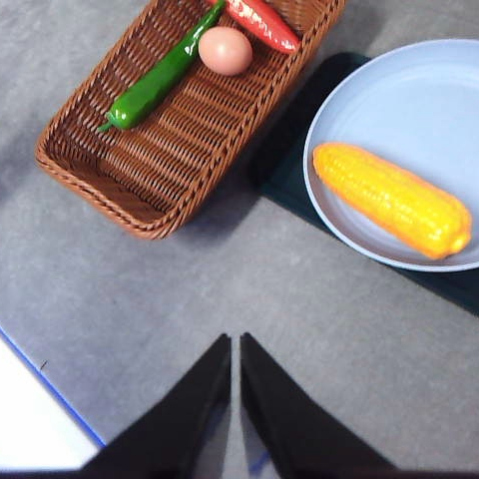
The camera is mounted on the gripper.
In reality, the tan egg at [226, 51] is 5.3cm wide.
